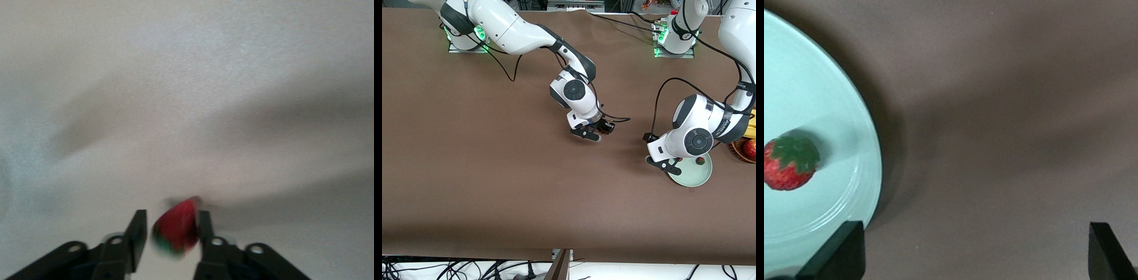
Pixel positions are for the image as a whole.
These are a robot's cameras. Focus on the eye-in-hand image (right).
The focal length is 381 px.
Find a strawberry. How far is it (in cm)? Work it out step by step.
Position in the image: (785, 162)
Endpoints: (768, 142), (807, 181)
Apparent size = √((807 − 768)² + (181 − 142)²) = 55 px
Actual size ≈ 3.2 cm
Distance from the camera = focal length × actual size ÷ apparent size = 381 × 3.2 ÷ 55 = 22.2 cm
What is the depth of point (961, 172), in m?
0.26
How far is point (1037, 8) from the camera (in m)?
0.22
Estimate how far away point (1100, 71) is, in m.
0.24
